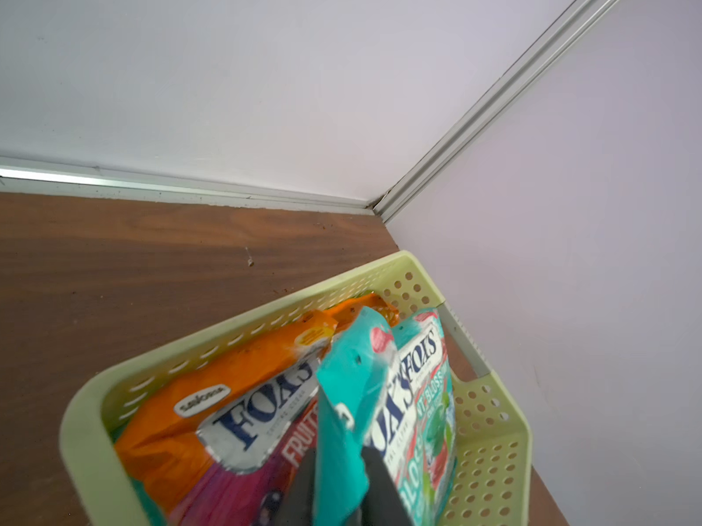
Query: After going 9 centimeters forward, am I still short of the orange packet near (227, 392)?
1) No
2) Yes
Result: 1) No
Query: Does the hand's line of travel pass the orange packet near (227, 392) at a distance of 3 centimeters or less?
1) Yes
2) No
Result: 2) No
